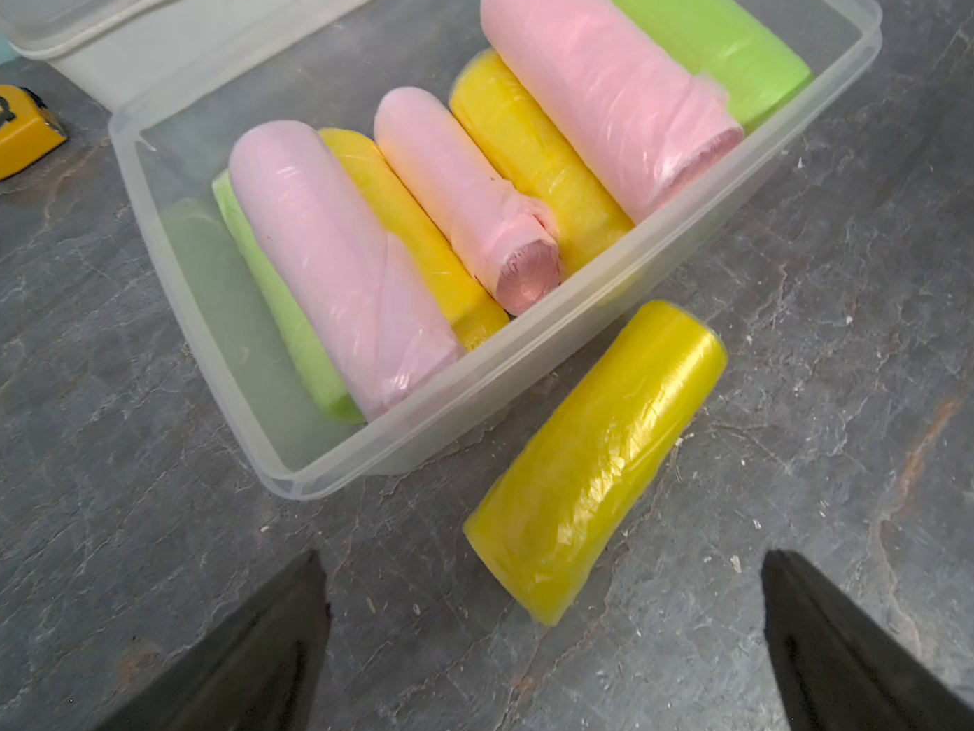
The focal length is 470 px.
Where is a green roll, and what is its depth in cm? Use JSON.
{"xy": [332, 398], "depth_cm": 20.4}
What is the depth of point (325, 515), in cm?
23.3
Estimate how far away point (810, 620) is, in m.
0.072
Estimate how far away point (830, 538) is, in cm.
21.1
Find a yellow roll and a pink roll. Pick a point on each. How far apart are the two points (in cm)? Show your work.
Yellow roll: at (551, 512), depth ≈ 17.9 cm
Pink roll: at (644, 118), depth ≈ 18.8 cm
Difference across the image ≈ 14.9 cm
Depth difference = 18.8 − 17.9 = 0.9 cm
Distance = √(difference across the image² + depth difference²) = √(14.9² + 0.9²) = 14.9 cm
